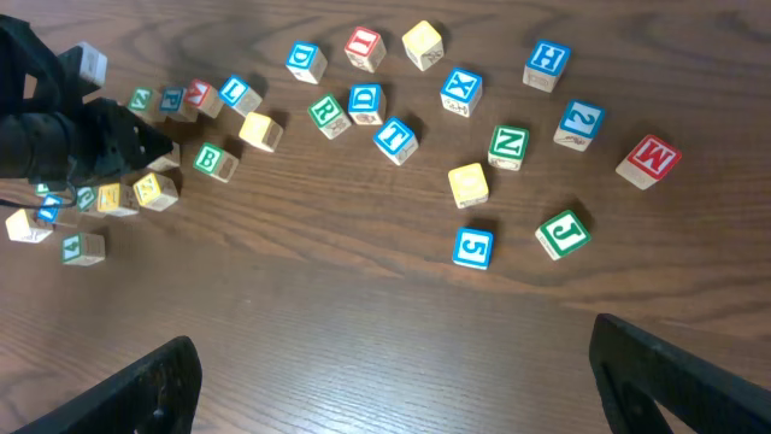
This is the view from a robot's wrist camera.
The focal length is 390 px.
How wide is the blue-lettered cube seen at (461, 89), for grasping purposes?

It's about 3.7 cm across.

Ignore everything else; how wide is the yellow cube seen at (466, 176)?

Around 2.9 cm across.

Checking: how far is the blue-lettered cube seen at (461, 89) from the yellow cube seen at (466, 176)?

My estimate is 8.6 cm.

